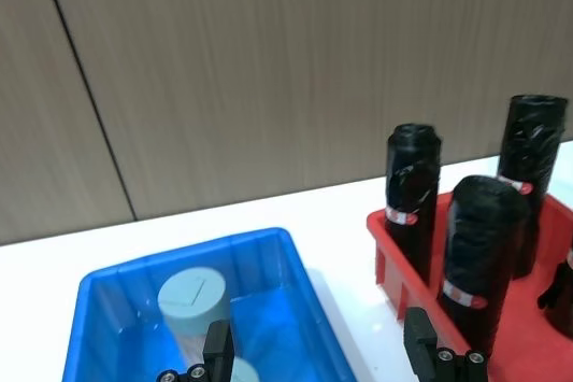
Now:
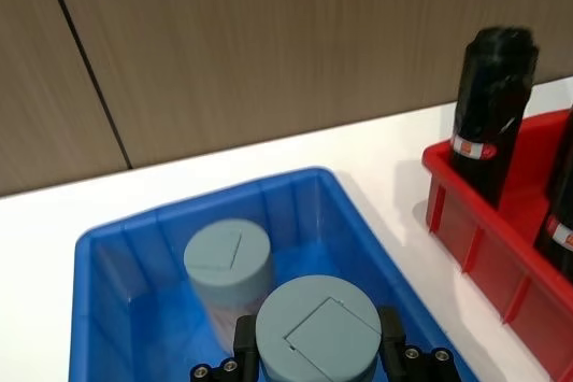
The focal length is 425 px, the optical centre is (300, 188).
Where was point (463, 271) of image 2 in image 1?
[398, 318]
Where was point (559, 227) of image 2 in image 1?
[445, 282]
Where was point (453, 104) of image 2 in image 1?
hidden
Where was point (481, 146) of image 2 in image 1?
[404, 215]
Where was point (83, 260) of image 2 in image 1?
[83, 295]
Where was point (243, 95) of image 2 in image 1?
[232, 161]
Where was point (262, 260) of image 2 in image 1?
[218, 299]
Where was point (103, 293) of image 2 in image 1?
[97, 322]
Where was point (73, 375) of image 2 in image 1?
[65, 380]
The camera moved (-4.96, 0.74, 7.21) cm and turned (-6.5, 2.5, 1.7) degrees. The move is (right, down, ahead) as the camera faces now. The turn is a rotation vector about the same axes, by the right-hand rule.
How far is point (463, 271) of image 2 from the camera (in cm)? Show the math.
Match in image 1: (398, 318)
Lens distortion: small
Without the rotation = (398, 318) rotated by (6.5, -2.5, -1.7) degrees = (379, 263)
Parallax in x = 379 - 463 = -84 px
Pixels from centre = 379 - 300 = 79 px
Depth = (focal length * move right - pixels from centre * move ahead) / parallax = (425 * (-4.96) - 79 * 7.21) / (-84) = (-2108 - 569.59) / (-84) = -2677.59 / (-84) = 31.9 cm
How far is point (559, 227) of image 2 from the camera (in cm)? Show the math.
Match in image 1: (445, 282)
Lens distortion: small
Without the rotation = (445, 282) rotated by (6.5, -2.5, -1.7) degrees = (424, 228)
Parallax in x = 424 - 559 = -135 px
Pixels from centre = 424 - 300 = 124 px
Depth = (focal length * move right - pixels from centre * move ahead) / parallax = (425 * (-4.96) - 124 * 7.21) / (-135) = (-2108 - 894.04) / (-135) = -3002.04 / (-135) = 22.2 cm
